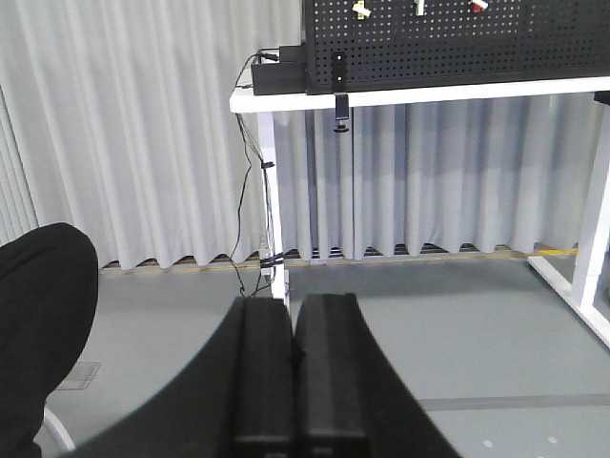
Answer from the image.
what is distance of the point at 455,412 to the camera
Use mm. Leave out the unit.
1256
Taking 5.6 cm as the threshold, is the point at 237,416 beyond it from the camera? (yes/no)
yes
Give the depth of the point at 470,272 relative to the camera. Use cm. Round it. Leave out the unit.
192
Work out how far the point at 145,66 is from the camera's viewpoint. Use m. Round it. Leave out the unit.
1.76
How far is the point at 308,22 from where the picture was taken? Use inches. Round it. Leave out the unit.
40
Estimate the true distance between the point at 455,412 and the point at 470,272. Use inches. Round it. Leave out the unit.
31
